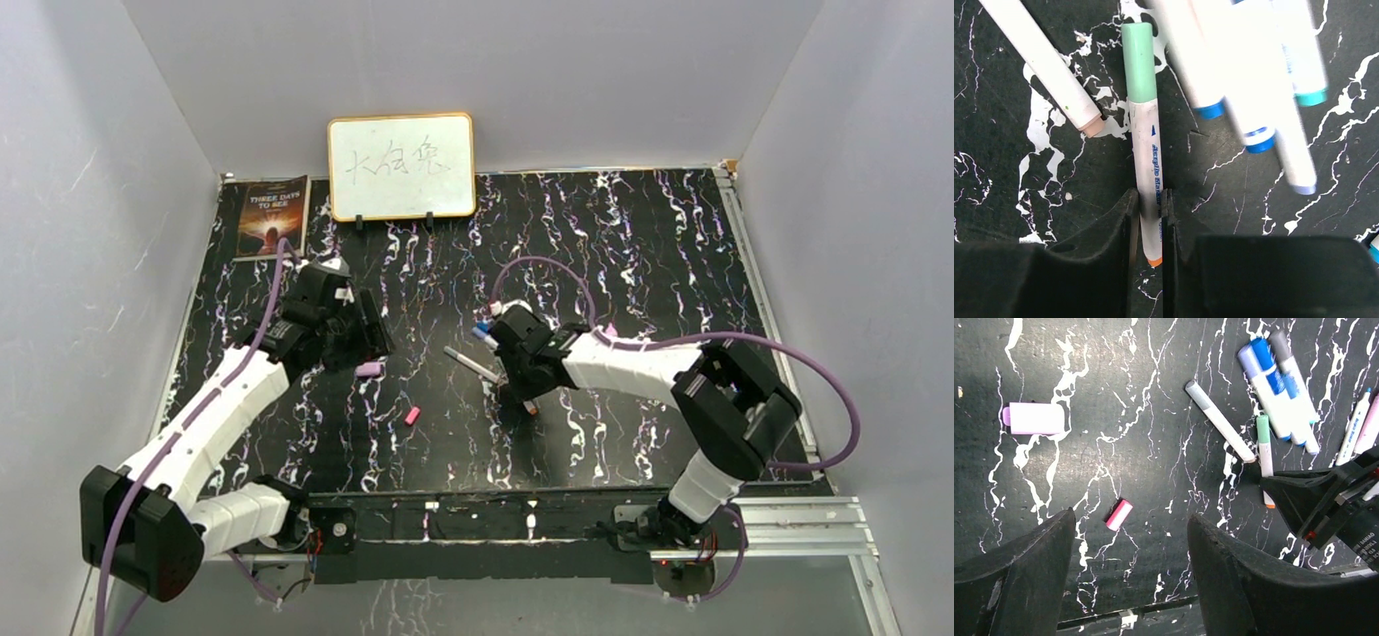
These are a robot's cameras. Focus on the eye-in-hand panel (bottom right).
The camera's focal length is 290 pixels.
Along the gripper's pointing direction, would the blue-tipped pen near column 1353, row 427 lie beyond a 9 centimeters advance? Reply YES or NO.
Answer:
YES
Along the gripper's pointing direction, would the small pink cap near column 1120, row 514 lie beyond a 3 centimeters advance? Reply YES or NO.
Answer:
YES
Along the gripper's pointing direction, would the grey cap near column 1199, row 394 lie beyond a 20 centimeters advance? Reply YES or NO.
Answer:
NO
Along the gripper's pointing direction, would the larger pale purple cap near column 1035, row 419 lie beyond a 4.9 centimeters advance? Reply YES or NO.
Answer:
YES
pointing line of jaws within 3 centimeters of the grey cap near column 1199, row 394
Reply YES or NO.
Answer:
NO
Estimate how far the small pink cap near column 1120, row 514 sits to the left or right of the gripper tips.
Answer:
12 millimeters to the left
